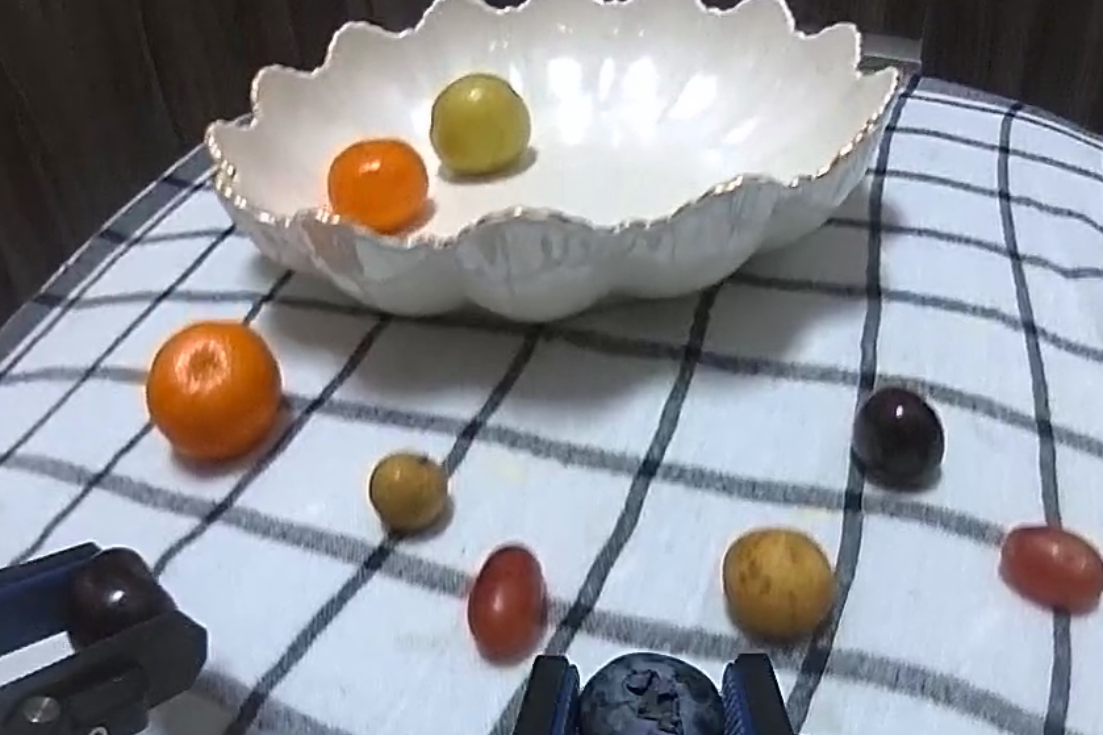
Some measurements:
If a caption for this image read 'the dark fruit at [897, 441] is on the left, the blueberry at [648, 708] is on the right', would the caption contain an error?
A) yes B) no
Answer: A
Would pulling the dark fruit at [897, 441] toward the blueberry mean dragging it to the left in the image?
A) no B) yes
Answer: B
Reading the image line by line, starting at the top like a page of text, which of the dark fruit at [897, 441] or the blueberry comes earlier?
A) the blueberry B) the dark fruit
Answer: B
